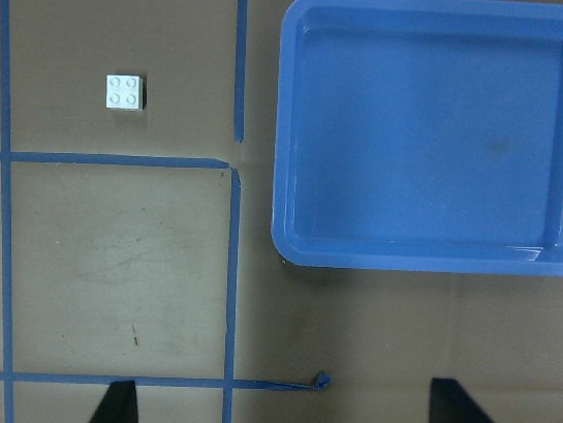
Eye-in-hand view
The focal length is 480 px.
[request] Does the width of the white block exceed 0.07 metres? Return JSON.
[reply] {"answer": false}
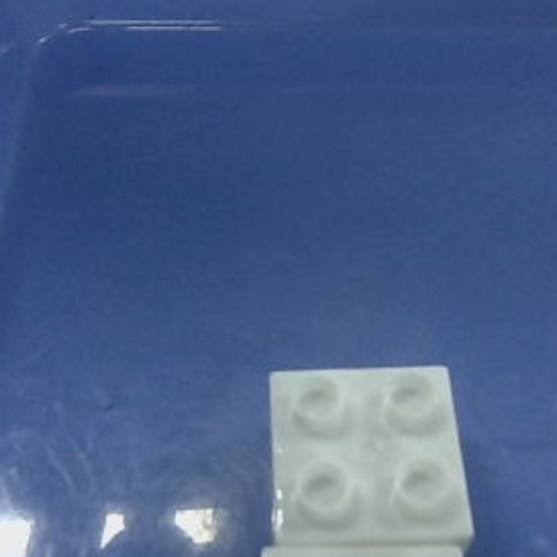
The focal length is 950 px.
[request] Does the width of the block at pixel x=366, y=441 exceed 0.01 metres? Return JSON.
[reply] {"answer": true}
